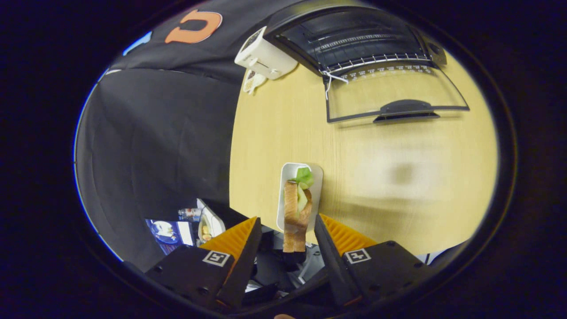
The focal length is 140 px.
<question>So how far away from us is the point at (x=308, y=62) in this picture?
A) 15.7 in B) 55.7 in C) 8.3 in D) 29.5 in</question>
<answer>C</answer>
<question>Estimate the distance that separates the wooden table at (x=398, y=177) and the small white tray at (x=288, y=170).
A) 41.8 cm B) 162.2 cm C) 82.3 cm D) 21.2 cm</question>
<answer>D</answer>
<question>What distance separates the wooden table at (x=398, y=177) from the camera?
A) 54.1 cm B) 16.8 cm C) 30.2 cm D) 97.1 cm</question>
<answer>B</answer>
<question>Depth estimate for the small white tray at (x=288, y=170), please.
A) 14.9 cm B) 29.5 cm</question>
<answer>B</answer>
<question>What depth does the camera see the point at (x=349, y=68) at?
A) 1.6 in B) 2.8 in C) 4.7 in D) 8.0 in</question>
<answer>D</answer>
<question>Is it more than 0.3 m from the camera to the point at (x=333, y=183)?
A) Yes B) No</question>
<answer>B</answer>
